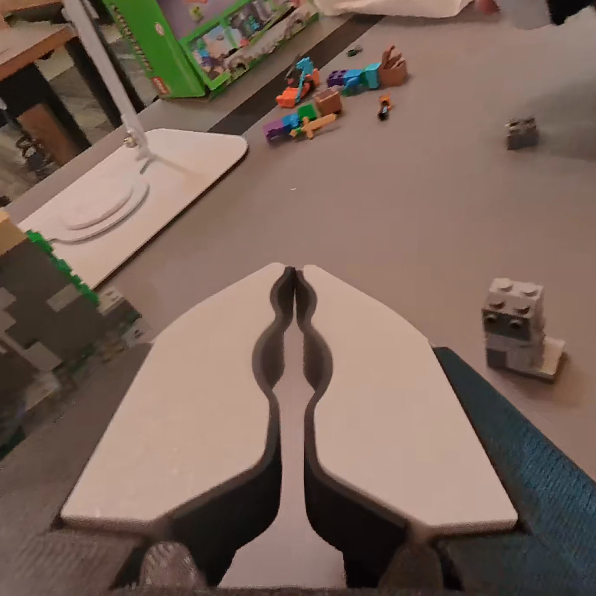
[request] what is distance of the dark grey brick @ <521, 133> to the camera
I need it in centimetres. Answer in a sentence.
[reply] It's 26.5 centimetres away.
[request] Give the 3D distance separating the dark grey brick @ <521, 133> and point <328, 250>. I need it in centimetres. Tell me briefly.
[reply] Looks like 12.5 centimetres.
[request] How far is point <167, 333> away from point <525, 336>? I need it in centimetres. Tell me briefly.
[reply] 12.4 centimetres
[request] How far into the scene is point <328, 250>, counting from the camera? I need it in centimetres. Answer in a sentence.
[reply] The camera is 26.7 centimetres from point <328, 250>.
